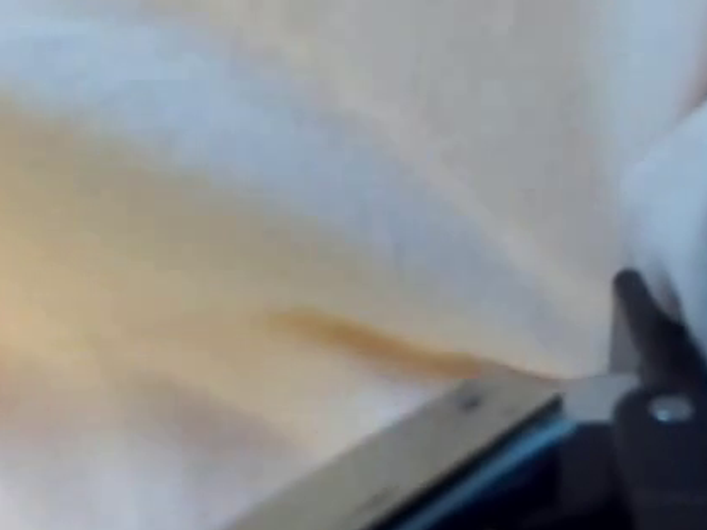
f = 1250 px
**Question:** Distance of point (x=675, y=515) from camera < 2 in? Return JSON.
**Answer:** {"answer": false}

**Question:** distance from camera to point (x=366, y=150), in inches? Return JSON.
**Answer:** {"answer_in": 7.8}

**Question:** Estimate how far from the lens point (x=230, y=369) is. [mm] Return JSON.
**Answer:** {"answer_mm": 222}

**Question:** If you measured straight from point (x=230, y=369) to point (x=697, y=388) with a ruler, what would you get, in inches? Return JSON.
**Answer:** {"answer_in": 4.4}

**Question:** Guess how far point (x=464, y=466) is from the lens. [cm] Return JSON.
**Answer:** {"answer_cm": 11.5}

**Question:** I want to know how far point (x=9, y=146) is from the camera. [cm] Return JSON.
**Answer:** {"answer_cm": 20.5}

